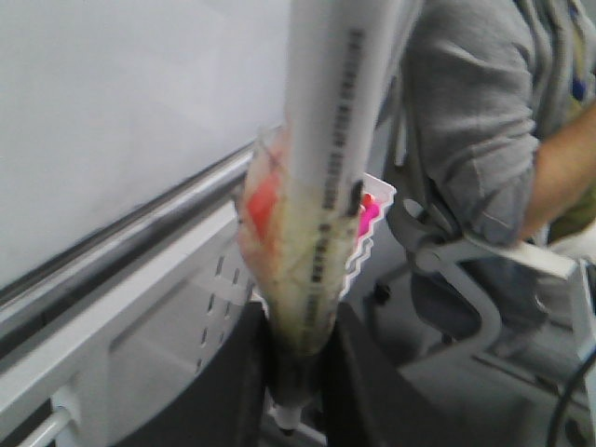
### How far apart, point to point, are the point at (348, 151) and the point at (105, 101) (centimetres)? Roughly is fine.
13

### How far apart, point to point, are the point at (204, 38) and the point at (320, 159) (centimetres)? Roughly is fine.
16

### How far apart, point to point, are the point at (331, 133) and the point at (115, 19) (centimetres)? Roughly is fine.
12

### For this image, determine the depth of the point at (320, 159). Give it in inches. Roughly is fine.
3

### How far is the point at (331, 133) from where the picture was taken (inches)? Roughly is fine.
3

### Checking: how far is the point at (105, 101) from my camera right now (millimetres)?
166

